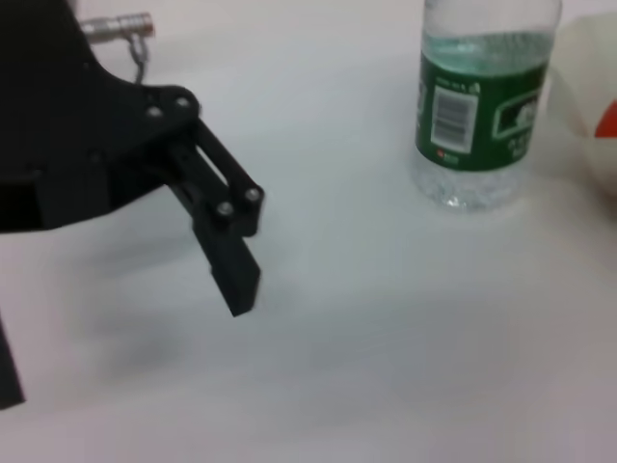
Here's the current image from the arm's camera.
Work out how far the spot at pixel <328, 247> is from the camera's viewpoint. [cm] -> 30.2 cm
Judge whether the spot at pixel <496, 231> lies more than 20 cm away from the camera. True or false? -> true
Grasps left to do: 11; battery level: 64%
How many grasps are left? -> There are 11 grasps left to do.
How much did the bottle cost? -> I can't tell the bottle's price from the photo.
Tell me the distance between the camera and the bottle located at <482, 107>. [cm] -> 27.0 cm
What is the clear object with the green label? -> It is a plastic bottle.
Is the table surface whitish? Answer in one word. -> Yes
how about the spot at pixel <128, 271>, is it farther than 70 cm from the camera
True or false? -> false
